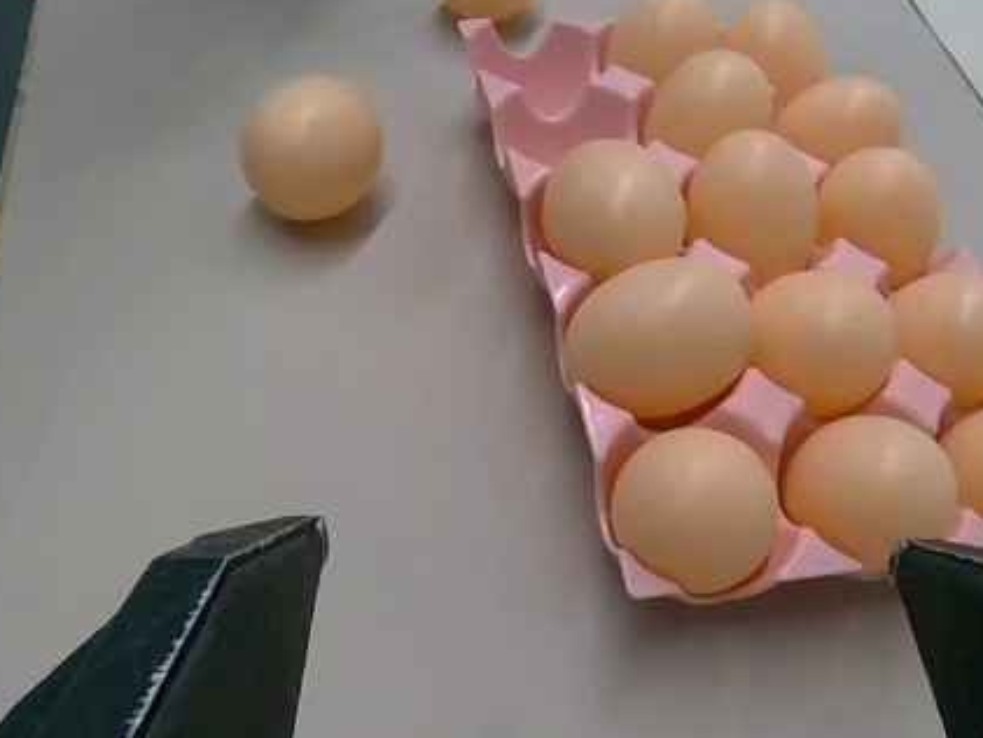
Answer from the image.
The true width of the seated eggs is 41 millimetres.
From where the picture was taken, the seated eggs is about 264 millimetres away.
